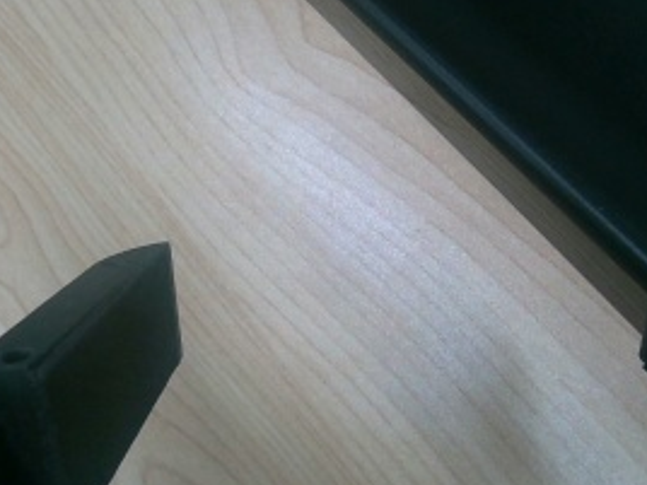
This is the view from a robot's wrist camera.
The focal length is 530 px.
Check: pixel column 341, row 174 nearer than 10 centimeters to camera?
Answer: No.
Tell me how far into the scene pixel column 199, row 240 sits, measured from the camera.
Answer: 19.8 centimeters.
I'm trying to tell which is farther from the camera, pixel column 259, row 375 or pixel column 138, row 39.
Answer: Pixel column 138, row 39.
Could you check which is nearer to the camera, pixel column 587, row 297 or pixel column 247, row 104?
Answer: Pixel column 587, row 297.
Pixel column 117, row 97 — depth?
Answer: 21.6 centimeters.
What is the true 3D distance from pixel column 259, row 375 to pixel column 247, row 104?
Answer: 10.3 centimeters.
